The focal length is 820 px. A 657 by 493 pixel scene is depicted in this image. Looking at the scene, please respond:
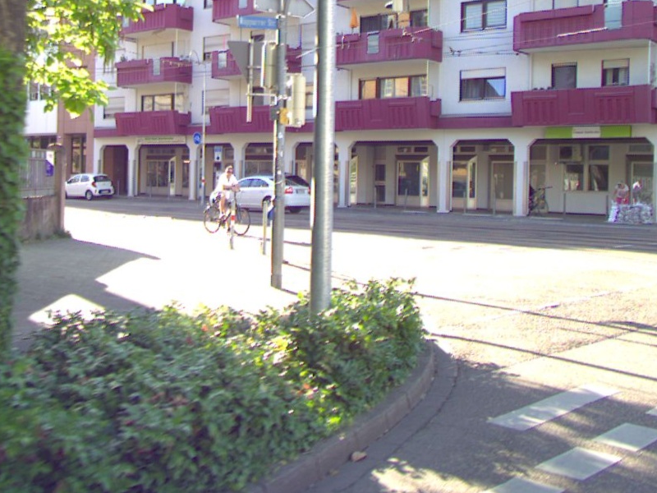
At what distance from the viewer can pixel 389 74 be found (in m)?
36.9

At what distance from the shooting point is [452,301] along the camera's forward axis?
10744mm

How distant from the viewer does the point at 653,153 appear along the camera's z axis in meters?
34.8

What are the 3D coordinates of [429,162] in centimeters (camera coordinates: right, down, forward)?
(470, -393, 4008)

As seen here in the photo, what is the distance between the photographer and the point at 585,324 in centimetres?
918

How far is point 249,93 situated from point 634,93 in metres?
20.3

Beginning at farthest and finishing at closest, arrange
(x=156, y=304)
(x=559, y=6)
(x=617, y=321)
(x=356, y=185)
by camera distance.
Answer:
(x=356, y=185), (x=559, y=6), (x=617, y=321), (x=156, y=304)

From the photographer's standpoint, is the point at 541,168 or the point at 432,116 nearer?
the point at 432,116

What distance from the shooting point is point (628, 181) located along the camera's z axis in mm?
31902

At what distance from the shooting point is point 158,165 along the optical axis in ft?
164

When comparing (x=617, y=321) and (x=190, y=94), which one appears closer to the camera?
(x=617, y=321)

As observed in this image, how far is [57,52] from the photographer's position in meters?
11.2

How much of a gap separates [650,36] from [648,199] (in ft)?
18.0

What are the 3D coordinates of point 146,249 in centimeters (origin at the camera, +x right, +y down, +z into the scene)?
(-335, 7, 1476)

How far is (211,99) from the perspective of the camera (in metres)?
42.6

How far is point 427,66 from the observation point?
117 feet

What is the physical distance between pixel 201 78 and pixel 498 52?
53.5 ft

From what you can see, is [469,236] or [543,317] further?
[469,236]

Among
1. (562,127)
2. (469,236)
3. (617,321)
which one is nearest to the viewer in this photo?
(617,321)

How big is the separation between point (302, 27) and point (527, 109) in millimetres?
12215

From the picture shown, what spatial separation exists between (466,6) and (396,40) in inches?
124

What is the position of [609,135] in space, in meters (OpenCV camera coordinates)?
(10.57, -4.15, 33.37)

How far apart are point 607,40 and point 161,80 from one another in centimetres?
2237
